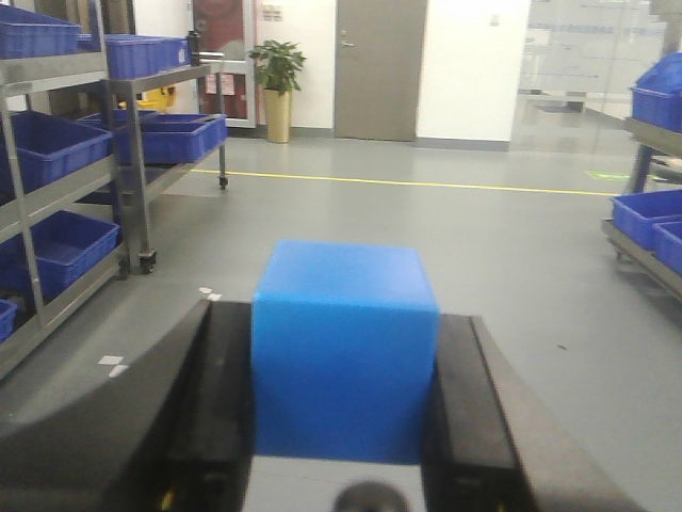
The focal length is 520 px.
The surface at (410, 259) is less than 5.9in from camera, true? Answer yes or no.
Yes.

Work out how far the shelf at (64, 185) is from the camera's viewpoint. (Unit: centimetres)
198.2cm or so.

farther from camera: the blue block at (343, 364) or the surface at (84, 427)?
That would be the blue block at (343, 364).

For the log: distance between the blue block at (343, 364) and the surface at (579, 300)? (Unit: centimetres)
Straight line: 249.8cm.

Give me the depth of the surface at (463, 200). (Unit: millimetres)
3650mm, roughly.

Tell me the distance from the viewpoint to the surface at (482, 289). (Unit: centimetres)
Somewhere near 240.1cm.

